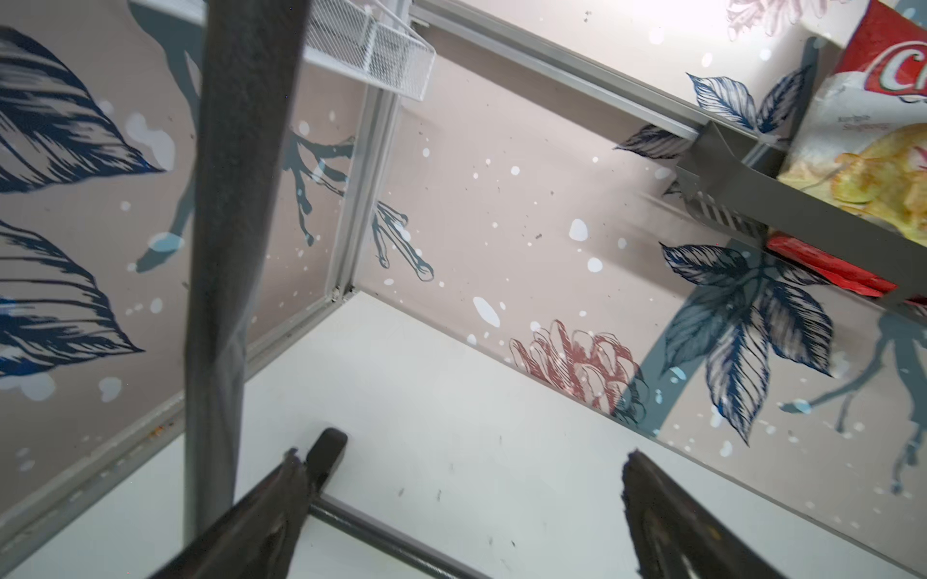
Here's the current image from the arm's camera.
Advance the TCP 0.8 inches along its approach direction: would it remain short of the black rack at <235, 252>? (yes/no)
no

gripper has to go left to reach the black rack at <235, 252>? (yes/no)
yes

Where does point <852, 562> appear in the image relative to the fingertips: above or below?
below

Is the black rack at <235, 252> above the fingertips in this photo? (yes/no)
yes

